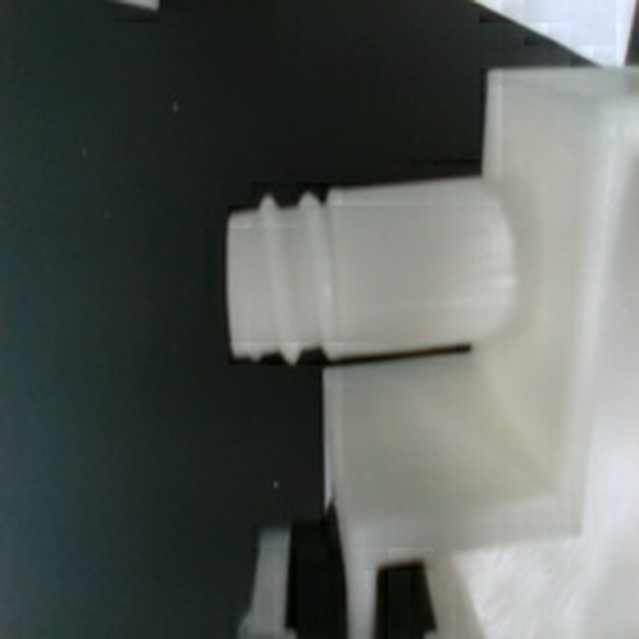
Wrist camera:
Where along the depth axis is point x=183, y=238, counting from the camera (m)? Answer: 0.147 metres
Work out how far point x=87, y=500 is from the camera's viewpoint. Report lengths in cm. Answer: 15.4 centimetres
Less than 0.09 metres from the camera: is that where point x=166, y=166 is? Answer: no
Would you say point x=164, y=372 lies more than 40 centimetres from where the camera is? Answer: no
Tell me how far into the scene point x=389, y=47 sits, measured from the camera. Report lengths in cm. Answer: 14.3 centimetres
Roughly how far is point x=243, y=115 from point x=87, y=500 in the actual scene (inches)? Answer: 3.6 inches
